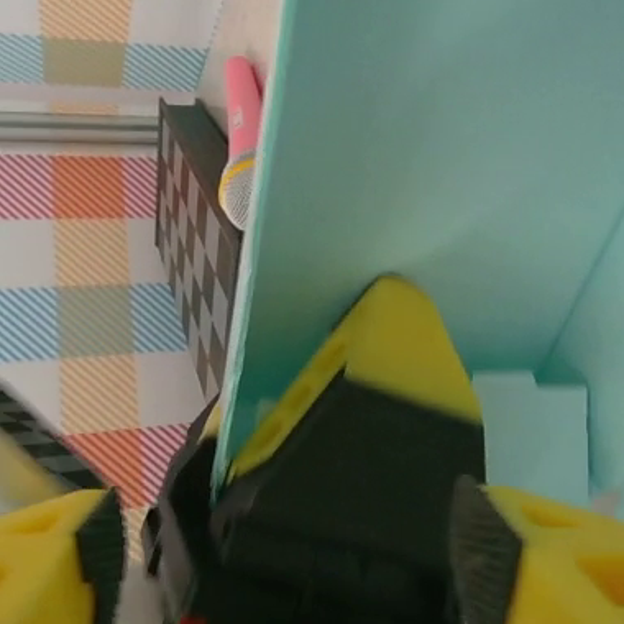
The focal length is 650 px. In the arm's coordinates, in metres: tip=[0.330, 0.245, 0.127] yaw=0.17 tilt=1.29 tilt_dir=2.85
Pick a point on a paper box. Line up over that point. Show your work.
Paper box: pixel (467, 96)
Where the gripper would land: right of the picture
Gap right in the picture ≈ -0.039 m
Gap up in the picture ≈ 0.075 m
Picture right, in the arm's axes = (cos(yaw), sin(yaw)) = (cos(0.17), sin(0.17)) = (0.986, 0.169)
Picture up, in the arm's axes = (-sin(yaw), cos(yaw)) = (-0.169, 0.986)
Move = gap right * picture right + gap up * picture up = -0.039 * (0.986, 0.169) + 0.075 * (-0.169, 0.986) = (-0.051, 0.067) m
Goal = tip + move = (0.330, 0.245) + (-0.051, 0.067) = (0.279, 0.312) m
Length of the move = sqrt((-0.051)^2 + 0.067^2) = 0.084 m
Lined up before the move (within 0.02 m)? 0.084 >= 0.02, so no
